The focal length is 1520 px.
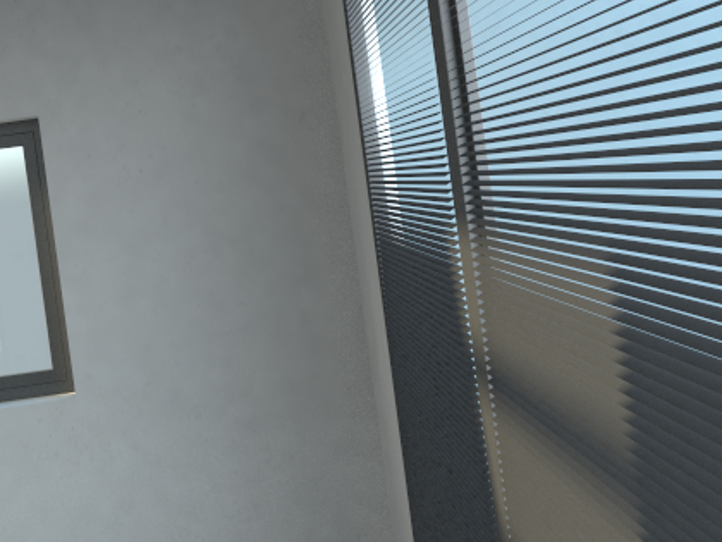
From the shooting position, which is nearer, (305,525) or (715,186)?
(715,186)

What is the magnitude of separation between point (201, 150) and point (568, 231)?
3.86m

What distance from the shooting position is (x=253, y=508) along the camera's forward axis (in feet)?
19.7

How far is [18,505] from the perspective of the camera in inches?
233

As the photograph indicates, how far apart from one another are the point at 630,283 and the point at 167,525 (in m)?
4.29

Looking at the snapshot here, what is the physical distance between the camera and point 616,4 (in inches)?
71.6

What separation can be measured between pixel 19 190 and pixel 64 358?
70 centimetres

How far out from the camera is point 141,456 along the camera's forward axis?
5948mm

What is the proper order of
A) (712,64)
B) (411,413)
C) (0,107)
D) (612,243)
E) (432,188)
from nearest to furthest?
(712,64) → (612,243) → (432,188) → (411,413) → (0,107)

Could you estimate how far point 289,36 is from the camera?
5903 mm

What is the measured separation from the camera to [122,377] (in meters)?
5.92

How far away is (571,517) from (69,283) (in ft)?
12.5

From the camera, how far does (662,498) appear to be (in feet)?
5.95

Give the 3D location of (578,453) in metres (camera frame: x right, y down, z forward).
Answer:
(0.32, 0.27, 2.29)

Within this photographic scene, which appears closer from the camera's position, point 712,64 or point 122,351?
point 712,64

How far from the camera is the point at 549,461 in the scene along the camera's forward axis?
2524 mm

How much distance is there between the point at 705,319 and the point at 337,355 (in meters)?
4.38

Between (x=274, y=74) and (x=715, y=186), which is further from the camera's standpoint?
(x=274, y=74)

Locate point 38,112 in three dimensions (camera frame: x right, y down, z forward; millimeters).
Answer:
(-1243, -610, 5834)

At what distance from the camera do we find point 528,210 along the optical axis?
253 centimetres

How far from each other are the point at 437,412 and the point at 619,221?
79.9 inches

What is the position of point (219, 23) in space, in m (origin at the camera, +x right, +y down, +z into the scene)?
(-0.55, -0.96, 5.88)

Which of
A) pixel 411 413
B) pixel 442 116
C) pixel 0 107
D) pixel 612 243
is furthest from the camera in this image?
pixel 0 107
